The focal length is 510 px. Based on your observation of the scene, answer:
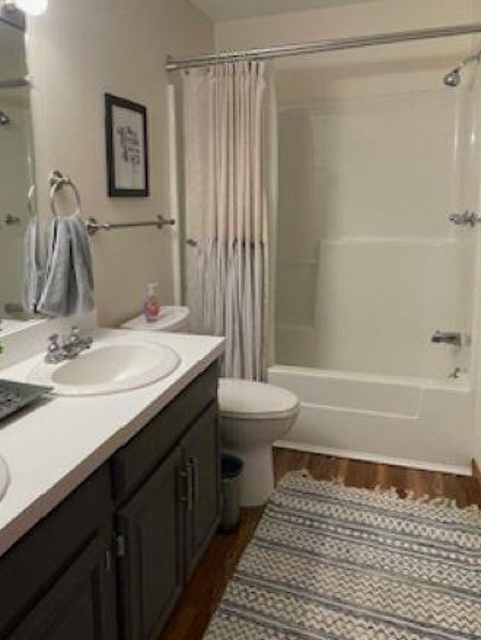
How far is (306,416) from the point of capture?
2.71m

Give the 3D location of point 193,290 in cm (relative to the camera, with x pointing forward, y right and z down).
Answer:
(271, -26, -17)

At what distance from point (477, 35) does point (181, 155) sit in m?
1.60

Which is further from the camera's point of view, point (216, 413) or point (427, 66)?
point (427, 66)

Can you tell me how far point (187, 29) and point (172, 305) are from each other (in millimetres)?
1484

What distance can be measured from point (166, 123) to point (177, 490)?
5.76ft

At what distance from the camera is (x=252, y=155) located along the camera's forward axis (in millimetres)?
2473

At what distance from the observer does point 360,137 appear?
303cm

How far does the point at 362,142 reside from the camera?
9.95ft

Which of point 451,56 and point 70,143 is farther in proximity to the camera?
point 451,56

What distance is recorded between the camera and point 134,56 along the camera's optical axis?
2.10 metres

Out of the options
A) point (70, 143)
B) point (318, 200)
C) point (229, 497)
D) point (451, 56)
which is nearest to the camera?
point (70, 143)

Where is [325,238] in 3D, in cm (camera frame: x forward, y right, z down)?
(324, 53, -54)

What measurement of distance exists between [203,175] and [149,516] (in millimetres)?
1738

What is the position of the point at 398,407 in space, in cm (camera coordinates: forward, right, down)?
(259, 75, 40)

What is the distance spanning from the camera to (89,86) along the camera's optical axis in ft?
5.93

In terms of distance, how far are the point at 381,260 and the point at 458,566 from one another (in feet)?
5.65

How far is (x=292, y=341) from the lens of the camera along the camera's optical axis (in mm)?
3412

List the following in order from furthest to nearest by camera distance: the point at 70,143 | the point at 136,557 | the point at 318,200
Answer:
the point at 318,200
the point at 70,143
the point at 136,557

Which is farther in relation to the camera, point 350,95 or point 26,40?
point 350,95

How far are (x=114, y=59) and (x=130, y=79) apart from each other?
0.14m

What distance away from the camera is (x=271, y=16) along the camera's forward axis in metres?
2.81

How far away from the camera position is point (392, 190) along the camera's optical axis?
3.07 m
